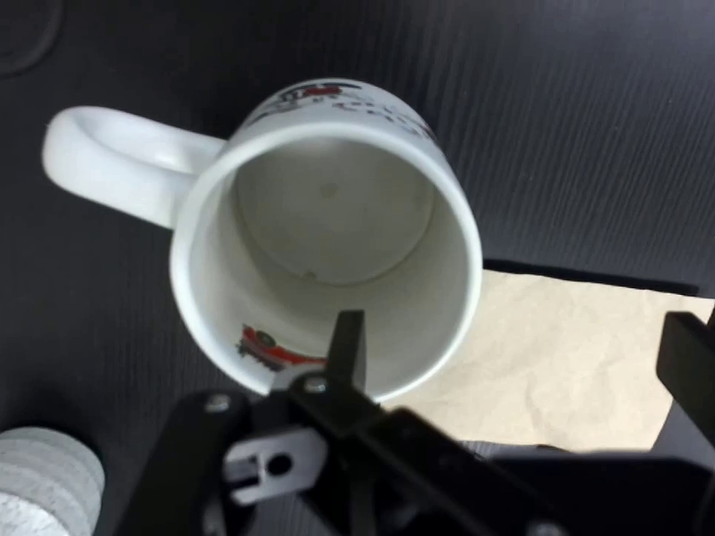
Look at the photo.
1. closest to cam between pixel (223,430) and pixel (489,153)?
pixel (223,430)
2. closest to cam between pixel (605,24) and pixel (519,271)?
pixel (605,24)
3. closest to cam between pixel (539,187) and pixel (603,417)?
pixel (539,187)
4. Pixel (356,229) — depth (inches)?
10.1
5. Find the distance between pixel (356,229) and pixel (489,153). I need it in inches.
2.8
